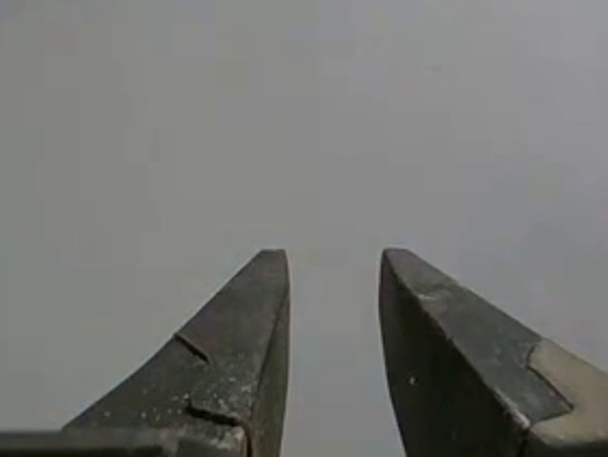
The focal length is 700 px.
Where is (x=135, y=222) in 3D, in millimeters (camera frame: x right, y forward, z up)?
(-48, 198, 2)

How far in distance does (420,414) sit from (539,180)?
0.111m

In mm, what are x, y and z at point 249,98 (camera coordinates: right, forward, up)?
(-15, 198, 37)

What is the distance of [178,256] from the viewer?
19.5 cm

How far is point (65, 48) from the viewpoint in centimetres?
20.8

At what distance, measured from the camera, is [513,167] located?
0.185m

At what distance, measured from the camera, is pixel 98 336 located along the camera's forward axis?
196mm

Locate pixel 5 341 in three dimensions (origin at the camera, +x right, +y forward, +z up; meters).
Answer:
(-0.085, 0.200, -0.032)

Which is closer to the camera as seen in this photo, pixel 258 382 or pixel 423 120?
pixel 258 382

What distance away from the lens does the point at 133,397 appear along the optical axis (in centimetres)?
6.4

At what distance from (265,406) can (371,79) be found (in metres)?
0.140

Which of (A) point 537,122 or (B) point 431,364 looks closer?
(B) point 431,364

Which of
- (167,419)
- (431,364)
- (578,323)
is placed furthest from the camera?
(578,323)

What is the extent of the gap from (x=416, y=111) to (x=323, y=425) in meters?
0.086

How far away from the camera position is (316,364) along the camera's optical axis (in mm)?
187

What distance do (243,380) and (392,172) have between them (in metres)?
0.129

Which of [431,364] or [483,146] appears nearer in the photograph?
[431,364]

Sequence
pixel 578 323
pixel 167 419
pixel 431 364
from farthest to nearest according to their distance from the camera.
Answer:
pixel 578 323 → pixel 431 364 → pixel 167 419

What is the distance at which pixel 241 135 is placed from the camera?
197mm

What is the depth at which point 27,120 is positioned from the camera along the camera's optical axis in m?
0.207

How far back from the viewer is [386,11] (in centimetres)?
19.5

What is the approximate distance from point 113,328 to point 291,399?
53mm

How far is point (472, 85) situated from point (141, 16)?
0.324 ft
